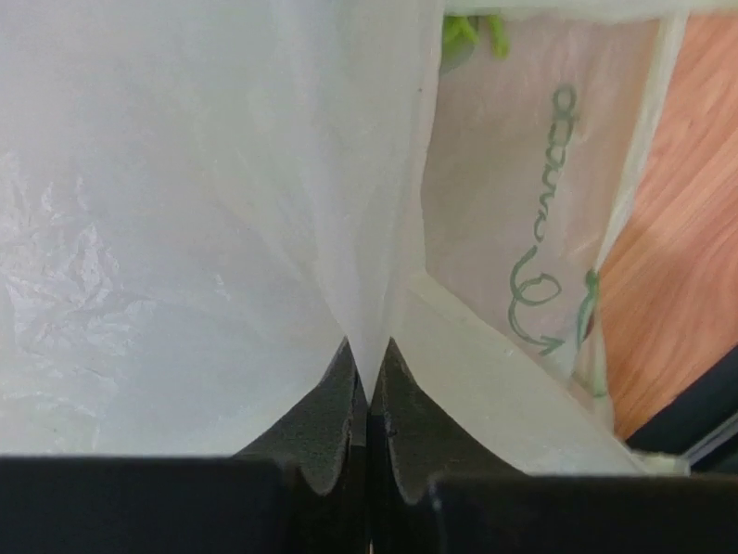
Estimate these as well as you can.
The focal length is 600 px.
Point column 490, row 307 appears at a camera distance of 25.5 cm.
From where the picture was taken, point column 722, row 128 is about 21.9 cm away.
As the crow flies, the plastic bag at column 190, row 184 to point column 87, row 436 is 13.6 cm.
